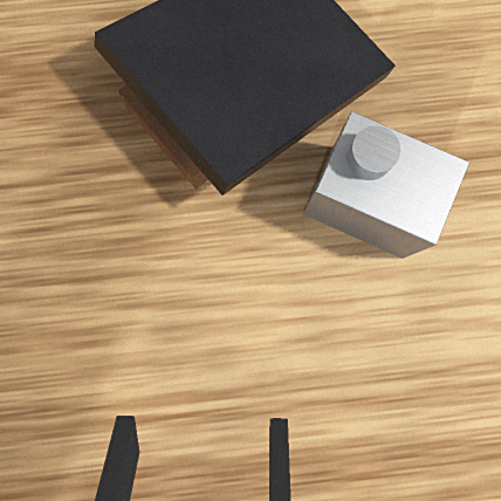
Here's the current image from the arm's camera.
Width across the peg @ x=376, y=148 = 23 mm
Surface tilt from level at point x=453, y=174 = 0°
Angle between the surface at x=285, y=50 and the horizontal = 19°
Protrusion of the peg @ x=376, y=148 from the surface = 16 mm
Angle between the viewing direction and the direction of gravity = 7°
